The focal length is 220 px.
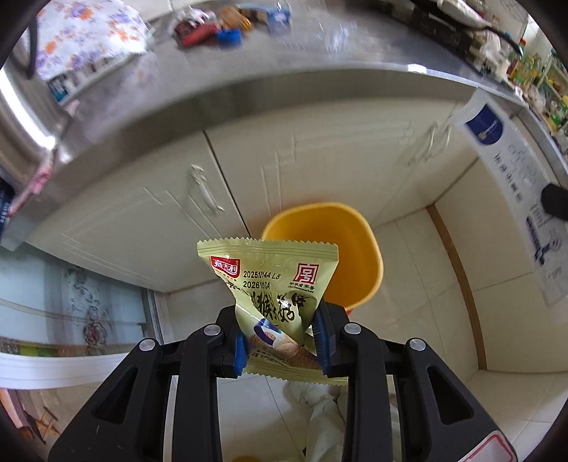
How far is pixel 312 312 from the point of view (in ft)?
0.297

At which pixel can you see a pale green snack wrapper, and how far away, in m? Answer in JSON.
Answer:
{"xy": [269, 281], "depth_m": 0.099}

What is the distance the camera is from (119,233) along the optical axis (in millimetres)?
319

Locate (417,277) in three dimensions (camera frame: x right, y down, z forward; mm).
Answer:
(607, 199, 829)

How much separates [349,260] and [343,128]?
12.26 inches

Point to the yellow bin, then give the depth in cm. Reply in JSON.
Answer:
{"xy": [340, 235], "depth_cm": 48.9}

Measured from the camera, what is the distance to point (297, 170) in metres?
0.343

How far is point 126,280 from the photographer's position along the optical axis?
1.744 ft

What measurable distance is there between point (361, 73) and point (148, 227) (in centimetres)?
39.8

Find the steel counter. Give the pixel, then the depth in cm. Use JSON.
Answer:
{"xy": [248, 92], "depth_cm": 16.9}

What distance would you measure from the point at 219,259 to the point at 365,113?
27.2 cm

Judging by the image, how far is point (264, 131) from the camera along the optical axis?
244 mm

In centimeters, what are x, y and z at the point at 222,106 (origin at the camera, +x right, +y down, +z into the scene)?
(-5.6, -11.8, 17.4)

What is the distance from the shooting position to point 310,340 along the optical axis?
8.9cm

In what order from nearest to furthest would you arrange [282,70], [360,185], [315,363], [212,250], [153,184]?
[315,363], [212,250], [282,70], [153,184], [360,185]

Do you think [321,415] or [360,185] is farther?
[321,415]

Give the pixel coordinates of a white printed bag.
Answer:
(514,171)

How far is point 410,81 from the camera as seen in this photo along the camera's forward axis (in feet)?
0.611

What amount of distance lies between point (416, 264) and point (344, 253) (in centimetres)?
58.4

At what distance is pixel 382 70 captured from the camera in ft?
0.557

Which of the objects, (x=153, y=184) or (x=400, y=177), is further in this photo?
(x=400, y=177)
